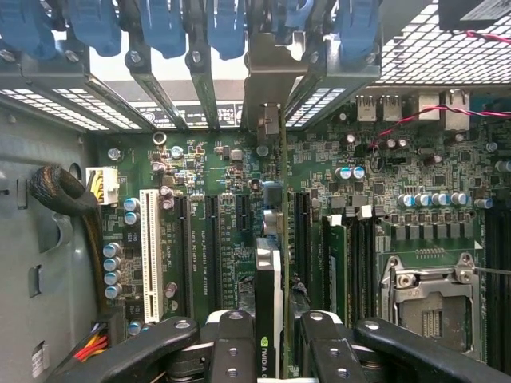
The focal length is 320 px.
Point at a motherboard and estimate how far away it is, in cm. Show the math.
Pixel: (386, 211)
Edges: (102, 209), (485, 236)
Size in pixels = √((485 - 102)² + (236 - 209)²) = 384 px
Actual size ≈ 27.6 cm
Distance from the camera = focal length × actual size / size in pixels = 320 × 27.6 / 384 = 23.0 cm
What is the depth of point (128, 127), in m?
0.193
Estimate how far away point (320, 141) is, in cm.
22.1
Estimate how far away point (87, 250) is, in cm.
20.4
